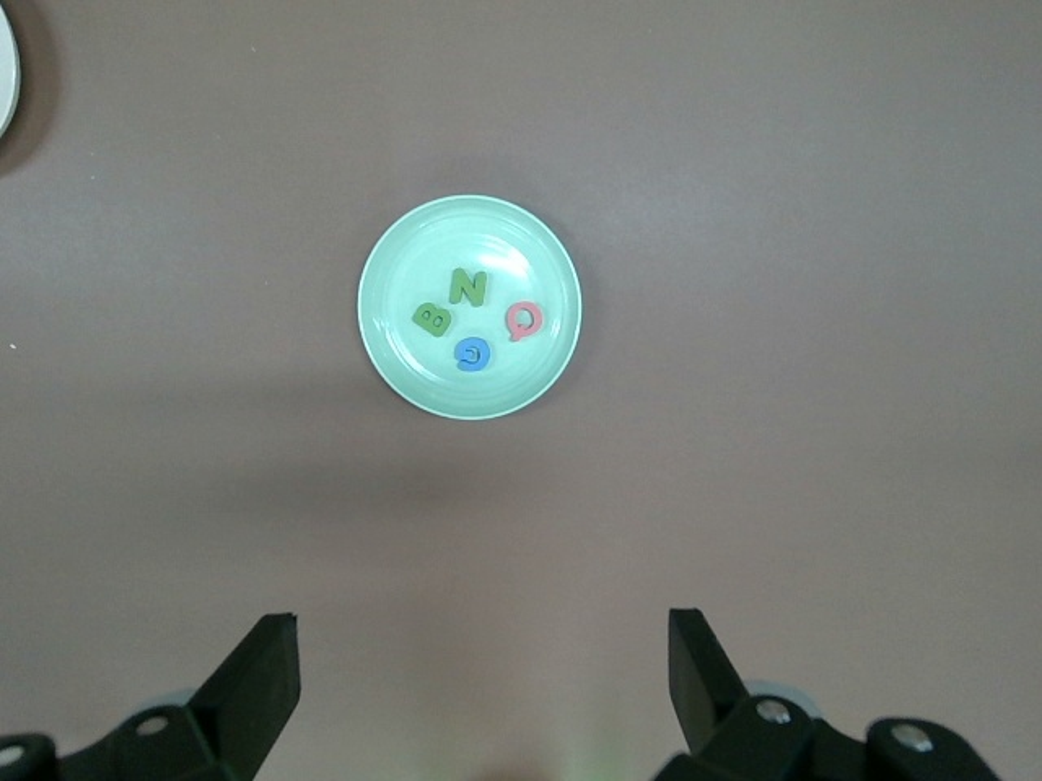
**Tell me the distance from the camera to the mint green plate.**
57.6 centimeters.

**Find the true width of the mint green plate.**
19.6 centimeters.

